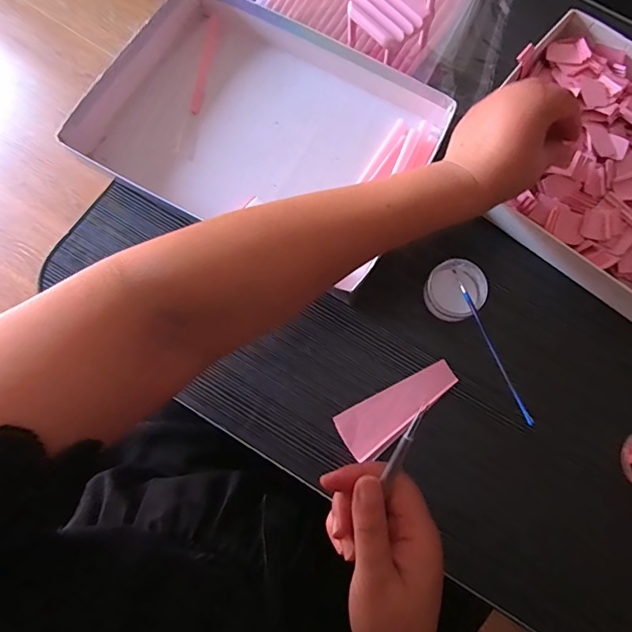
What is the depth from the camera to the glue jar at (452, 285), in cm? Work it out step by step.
Edge pixels: (423, 290), (488, 290)
True size across the line of sight: about 5.7 cm
Size in pixels = 488 - 423 = 65 px
Focal length: about 430 px
Depth = focal length * true size / size in pixels = 430 * 5.7 / 65 = 37.7 cm
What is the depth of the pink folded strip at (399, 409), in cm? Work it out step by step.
Edge pixels: (344, 443), (457, 378)
True size across the line of sight: about 11.1 cm
Size in pixels = sqrt((457 - 344)^2 + (443 - 378)^2) = 130 px
Depth = focal length * true size / size in pixels = 430 * 11.1 / 130 = 36.7 cm
